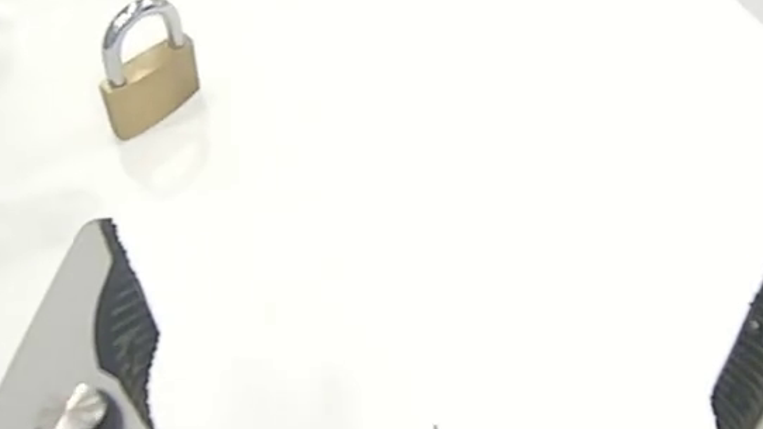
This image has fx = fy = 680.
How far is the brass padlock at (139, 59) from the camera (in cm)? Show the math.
True size ≈ 5.1 cm
Opposite edges: (116, 11), (166, 115)
Apparent size = √((166 − 116)² + (115 − 11)²) = 115 px
Distance = focal length × true size ÷ apparent size = 680 × 5.1 ÷ 115 = 30.2 cm
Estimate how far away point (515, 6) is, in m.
0.40
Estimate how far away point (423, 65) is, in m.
0.36
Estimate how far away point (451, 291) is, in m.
0.28
